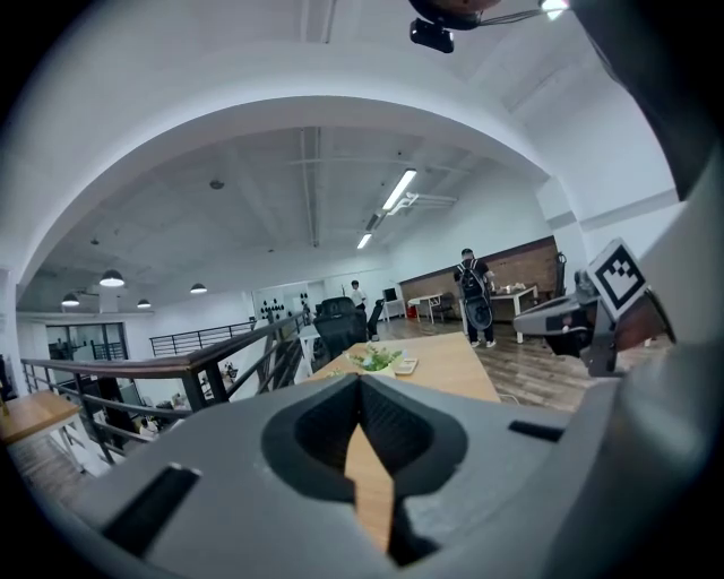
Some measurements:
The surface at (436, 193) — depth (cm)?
It's roughly 362 cm from the lens.

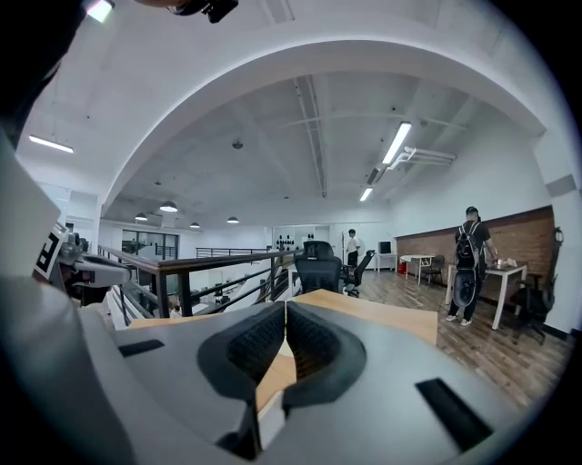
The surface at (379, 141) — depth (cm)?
It's roughly 244 cm from the lens.

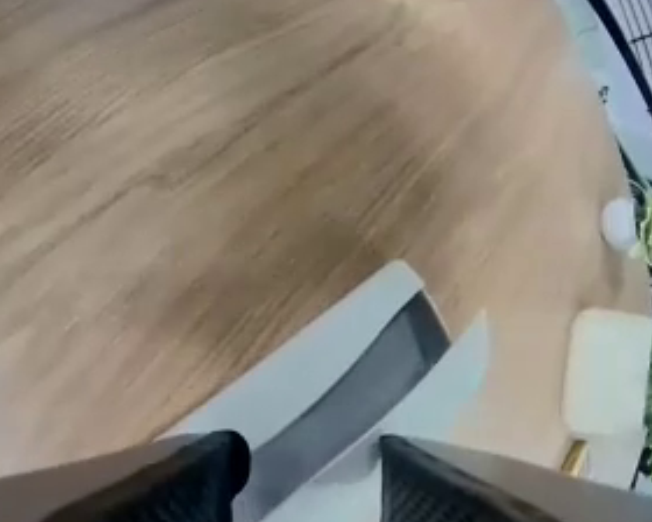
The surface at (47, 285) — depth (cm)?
It's roughly 9 cm from the lens.

